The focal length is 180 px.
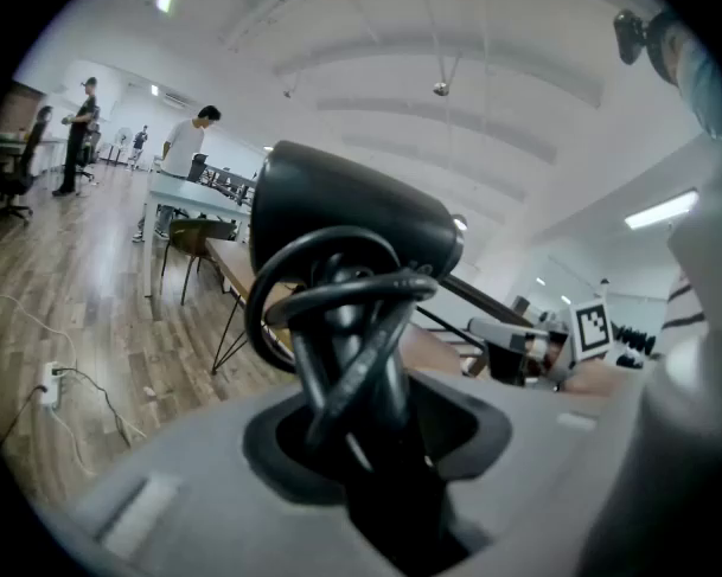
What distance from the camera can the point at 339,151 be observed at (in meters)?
4.844

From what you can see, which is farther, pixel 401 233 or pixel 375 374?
pixel 401 233

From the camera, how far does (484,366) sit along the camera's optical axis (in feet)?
6.801

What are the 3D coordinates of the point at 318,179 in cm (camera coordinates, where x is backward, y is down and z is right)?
(-8.0, -5.5, -2.2)

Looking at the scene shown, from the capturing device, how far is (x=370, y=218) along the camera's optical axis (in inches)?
3.57

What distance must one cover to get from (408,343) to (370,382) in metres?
0.660

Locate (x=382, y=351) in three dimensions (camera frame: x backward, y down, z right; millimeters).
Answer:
(-71, 26, 9)

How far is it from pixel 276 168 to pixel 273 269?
50 mm

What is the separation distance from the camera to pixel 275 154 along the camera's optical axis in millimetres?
74

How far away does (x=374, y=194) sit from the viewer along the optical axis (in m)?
0.089

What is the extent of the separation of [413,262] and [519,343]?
193 millimetres

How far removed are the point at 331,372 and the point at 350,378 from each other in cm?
1.5

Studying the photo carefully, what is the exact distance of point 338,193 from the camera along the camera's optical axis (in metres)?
0.083

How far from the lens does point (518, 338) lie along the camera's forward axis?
17.2 cm

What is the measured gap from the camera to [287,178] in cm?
7.6

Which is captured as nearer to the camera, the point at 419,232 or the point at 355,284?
the point at 355,284

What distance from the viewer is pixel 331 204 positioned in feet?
0.274

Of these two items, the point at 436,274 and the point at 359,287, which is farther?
the point at 436,274

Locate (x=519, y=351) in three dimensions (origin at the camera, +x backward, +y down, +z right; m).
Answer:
(-0.170, 0.079, 0.194)

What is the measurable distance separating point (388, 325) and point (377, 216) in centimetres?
5.7

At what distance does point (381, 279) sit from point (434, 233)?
56mm
